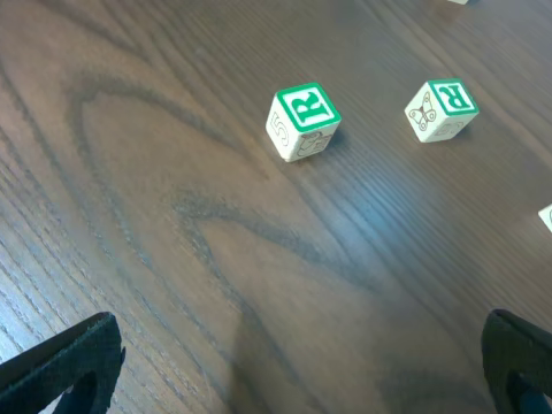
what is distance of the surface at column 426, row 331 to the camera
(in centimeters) About 19.5 cm.
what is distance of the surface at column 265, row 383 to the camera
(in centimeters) About 16.9 cm.
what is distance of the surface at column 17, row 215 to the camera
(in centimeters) About 18.0 cm.
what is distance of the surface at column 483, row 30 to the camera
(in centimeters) About 33.2 cm.
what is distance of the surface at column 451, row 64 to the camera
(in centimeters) About 29.8 cm.
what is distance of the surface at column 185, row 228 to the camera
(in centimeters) About 19.3 cm.
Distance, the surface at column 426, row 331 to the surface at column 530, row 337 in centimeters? I'd say 13.1 cm.
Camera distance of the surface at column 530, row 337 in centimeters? That's 7.3 cm.
